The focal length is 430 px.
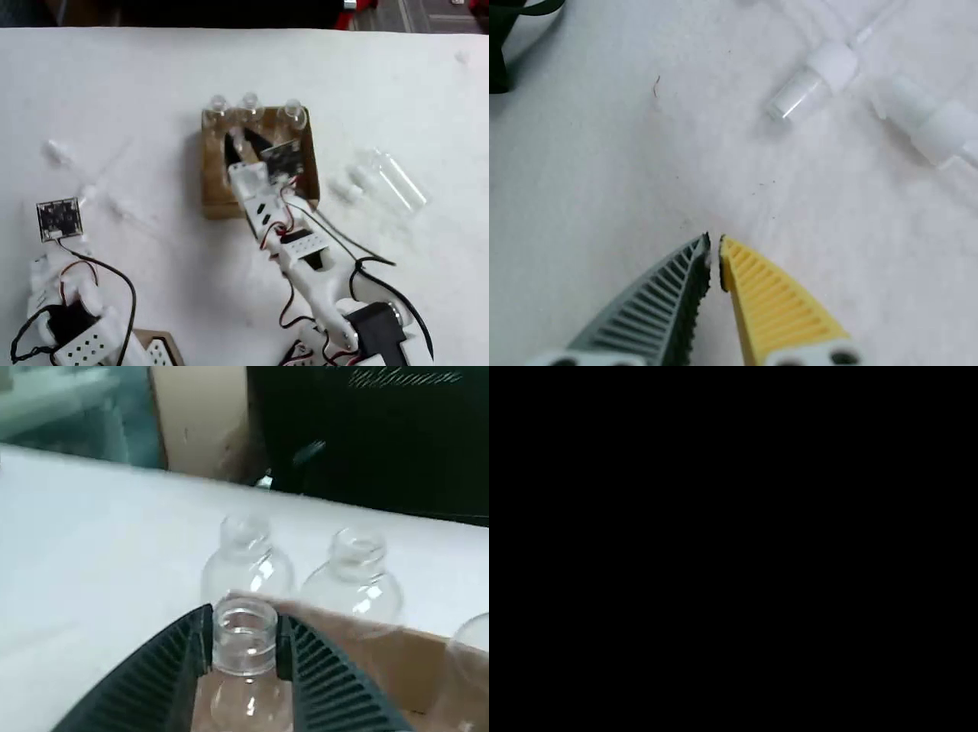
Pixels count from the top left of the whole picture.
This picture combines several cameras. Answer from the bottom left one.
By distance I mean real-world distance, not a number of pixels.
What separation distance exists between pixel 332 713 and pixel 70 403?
3.299ft

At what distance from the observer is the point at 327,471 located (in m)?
0.585

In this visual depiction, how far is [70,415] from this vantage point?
0.954 meters

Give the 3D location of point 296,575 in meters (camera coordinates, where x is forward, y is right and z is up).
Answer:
(0.346, 0.042, -0.022)

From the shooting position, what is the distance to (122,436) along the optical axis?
3.630ft

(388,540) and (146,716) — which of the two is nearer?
(146,716)

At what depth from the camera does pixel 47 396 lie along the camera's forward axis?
902 mm

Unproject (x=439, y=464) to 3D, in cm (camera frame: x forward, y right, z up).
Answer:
(51.9, 23.6, 10.2)

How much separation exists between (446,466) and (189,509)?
31.3 cm

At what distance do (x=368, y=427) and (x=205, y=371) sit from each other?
73.4 centimetres

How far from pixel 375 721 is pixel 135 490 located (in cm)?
44.5

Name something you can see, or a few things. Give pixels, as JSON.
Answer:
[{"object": "clear bottle", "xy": [246, 616]}]

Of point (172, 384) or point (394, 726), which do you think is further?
point (172, 384)

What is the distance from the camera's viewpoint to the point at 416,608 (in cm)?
30.5

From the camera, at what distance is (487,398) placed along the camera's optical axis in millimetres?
442

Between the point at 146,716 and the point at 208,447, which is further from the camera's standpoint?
the point at 208,447

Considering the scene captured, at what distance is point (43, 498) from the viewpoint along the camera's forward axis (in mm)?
485

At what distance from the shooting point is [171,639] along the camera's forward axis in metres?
0.120
